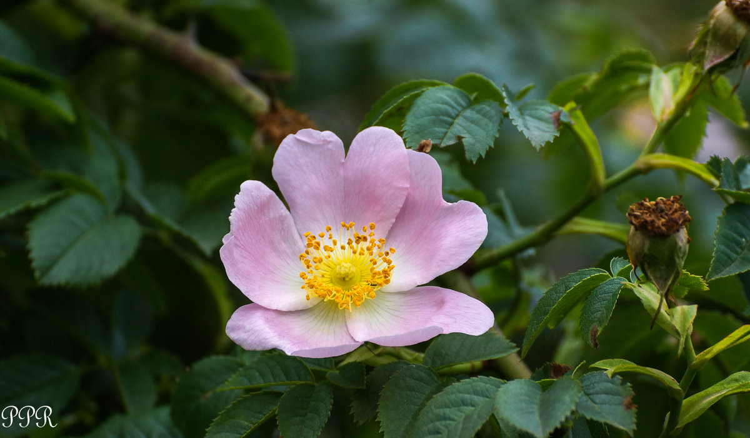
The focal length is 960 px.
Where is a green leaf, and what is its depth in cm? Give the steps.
Pixel: (80, 242)
Opposite edges: (29, 249), (139, 234)
Size in the image = √((139 - 29)² + (249 - 234)²) = 111 px
Real size ≈ 2.5 cm
Depth = focal length · real size / size in the image = 960 · 2.5 / 111 = 21.6 cm
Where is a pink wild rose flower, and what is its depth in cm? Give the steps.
Pixel: (349, 248)
Opposite edges: (225, 261), (486, 234)
Size in the image = √((486 - 225)² + (261 - 234)²) = 262 px
Real size ≈ 5.2 cm
Depth = focal length · real size / size in the image = 960 · 5.2 / 262 = 19.1 cm
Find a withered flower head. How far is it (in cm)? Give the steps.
Pixel: (659, 216)
Opposite edges: (627, 216), (689, 214)
Size in the image = √((689 - 627)² + (216 - 214)²) = 62 px
Real size ≈ 1.0 cm
Depth = focal length · real size / size in the image = 960 · 1.0 / 62 = 15.5 cm
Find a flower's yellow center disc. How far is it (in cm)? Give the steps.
Pixel: (345, 265)
Opposite edges: (299, 273), (390, 258)
Size in the image = √((390 - 299)² + (273 - 258)²) = 92 px
Real size ≈ 1.9 cm
Depth = focal length · real size / size in the image = 960 · 1.9 / 92 = 19.8 cm
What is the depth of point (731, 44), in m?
0.181
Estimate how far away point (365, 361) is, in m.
0.175
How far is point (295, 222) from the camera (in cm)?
19.7
